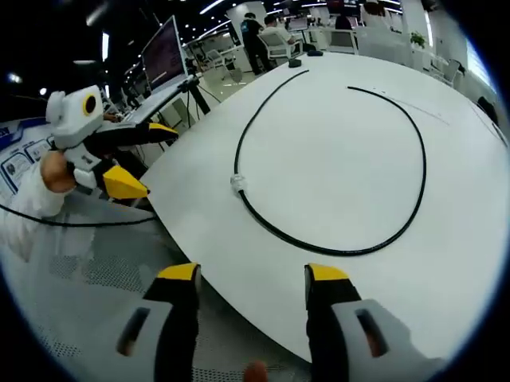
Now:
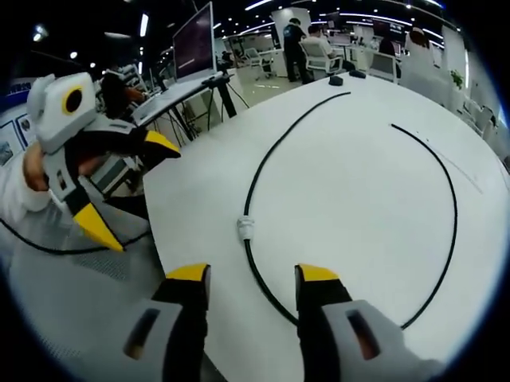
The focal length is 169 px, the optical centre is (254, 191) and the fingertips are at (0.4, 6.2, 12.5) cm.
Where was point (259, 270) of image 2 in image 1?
[256, 211]
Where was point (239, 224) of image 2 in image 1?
[232, 181]
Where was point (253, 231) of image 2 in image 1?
[245, 184]
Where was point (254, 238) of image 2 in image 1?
[247, 189]
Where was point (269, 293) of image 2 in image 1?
[270, 225]
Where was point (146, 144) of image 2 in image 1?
[150, 131]
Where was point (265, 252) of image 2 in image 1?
[258, 197]
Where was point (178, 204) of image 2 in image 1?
[177, 188]
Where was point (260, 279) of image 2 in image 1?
[259, 217]
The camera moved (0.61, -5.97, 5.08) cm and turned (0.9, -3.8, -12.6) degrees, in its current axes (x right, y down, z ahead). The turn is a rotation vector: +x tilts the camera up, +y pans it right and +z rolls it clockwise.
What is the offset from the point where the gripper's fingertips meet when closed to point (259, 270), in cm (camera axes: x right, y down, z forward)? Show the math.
Match in image 1: (256, 211)
Lens distortion: too large to triangulate
Estimated depth: about 18.4 cm
Right of the camera: about 0.6 cm
Down from the camera: about 9.4 cm
From the fingertips = (right, down, depth) - fingertips = (0.6, 9.4, 18.4) - (0.4, 6.2, 12.5) = (0.2, 3.2, 5.9) cm
Between the fingers? no
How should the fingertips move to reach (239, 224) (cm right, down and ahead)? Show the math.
Match in image 1: (232, 181)
Lens distortion: small
With the camera's turn undone = (232, 181) rotated by (-0.9, 3.8, 12.6) degrees = (246, 180)
Disparity in y = 180 - 224 = -44 px
Pixels from centre = 180 - 191 = -11 px
Depth = (focal length * move down - pixels from centre * move ahead) / disparity = (169 * (-5.97) - (-11) * 5.08) / (-44) = (-1008.93 - (-55.88)) / (-44) = -953.05 / (-44) = 21.7 cm
Right of the camera = (x - centre x) * depth / focal length = (239 - 254) * 21.7 / 169 = -1.9 cm
Down from the camera = (y - centre y) * depth / focal length = (224 - 191) * 21.7 / 169 = 4.2 cm
From the fingertips = (right, down, depth) - fingertips = (-1.9, 4.2, 21.7) - (0.4, 6.2, 12.5) = (-2.3, -2.0, 9.2) cm
Between the fingers? no
